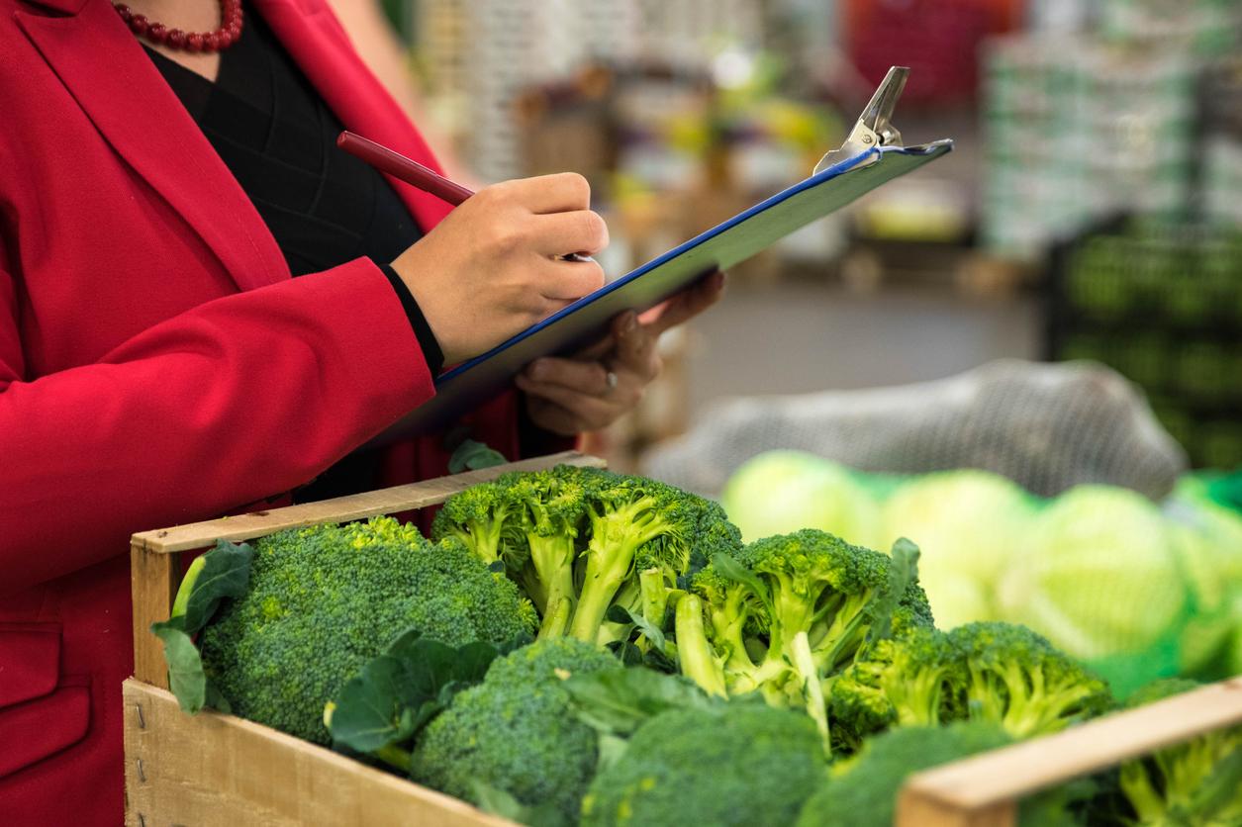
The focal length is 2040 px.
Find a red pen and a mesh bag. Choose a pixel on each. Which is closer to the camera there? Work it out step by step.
Red pen: pixel (414, 173), depth ≈ 98.3 cm
Mesh bag: pixel (949, 431), depth ≈ 204.4 cm
Compare the depths: 98.3 < 204.4
Closer to the camera: red pen
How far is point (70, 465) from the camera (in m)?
0.876
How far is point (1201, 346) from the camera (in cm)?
271.0
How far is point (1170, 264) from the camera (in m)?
2.733
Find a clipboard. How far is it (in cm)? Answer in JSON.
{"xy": [690, 259], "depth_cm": 96.2}
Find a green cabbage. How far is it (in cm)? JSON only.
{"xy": [1097, 575], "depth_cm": 167.2}
